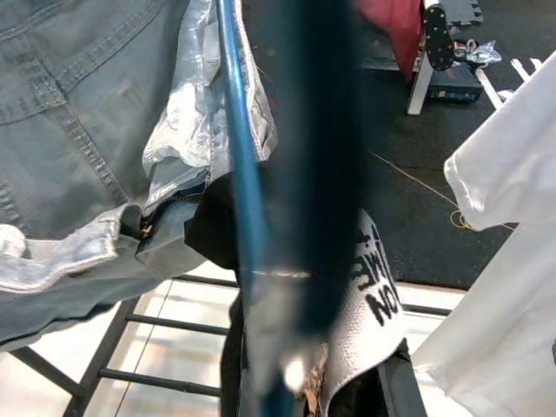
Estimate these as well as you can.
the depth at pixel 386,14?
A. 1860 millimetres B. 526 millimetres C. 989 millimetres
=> C.
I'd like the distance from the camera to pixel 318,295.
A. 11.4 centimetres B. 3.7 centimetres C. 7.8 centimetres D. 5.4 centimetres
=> C.
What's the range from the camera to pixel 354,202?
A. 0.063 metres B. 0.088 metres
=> B.
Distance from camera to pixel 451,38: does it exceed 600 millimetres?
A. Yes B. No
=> A.
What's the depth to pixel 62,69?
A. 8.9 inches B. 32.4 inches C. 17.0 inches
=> A.
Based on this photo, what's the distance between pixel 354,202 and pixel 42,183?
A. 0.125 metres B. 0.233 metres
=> B.
